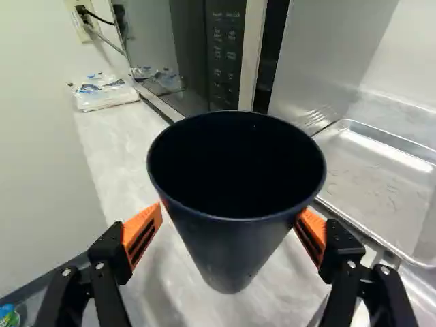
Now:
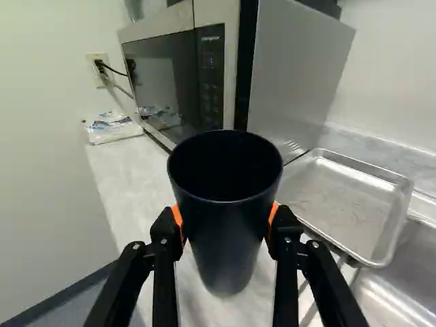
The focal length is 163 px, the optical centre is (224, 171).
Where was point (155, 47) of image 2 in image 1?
out of view
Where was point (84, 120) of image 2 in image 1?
[71, 84]
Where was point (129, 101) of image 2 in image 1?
[119, 58]
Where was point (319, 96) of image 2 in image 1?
[363, 47]
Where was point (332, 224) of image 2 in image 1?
[365, 211]
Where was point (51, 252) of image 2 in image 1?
[55, 225]
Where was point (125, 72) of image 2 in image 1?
[112, 20]
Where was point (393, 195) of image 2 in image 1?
[433, 177]
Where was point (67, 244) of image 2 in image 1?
[71, 217]
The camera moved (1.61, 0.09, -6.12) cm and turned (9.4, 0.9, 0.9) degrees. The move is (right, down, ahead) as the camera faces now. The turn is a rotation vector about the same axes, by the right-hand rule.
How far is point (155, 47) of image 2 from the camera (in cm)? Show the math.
Match in image 1: out of view, so can't triangulate
Depth by eye ≈ 31.8 cm
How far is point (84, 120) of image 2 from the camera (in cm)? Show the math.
Match in image 1: (71, 84)
Lens distortion: too large to triangulate
Depth by eye ≈ 60.0 cm
